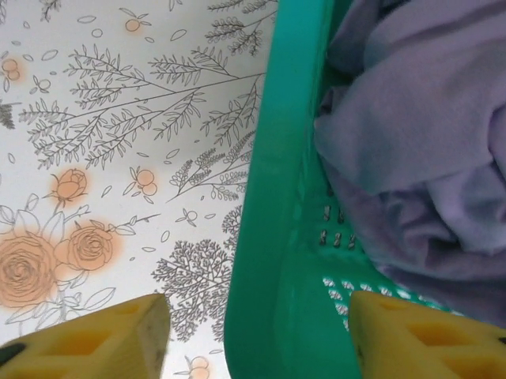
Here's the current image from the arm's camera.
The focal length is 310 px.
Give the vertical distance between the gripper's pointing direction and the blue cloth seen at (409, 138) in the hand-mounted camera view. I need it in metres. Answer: 0.038 m up
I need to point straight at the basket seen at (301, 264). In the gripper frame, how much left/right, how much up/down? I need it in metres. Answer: 0.027 m right, 0.049 m down
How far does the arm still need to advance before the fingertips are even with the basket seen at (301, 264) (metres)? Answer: 0.081 m
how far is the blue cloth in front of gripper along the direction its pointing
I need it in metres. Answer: 0.051 m
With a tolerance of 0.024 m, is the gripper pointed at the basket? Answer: No
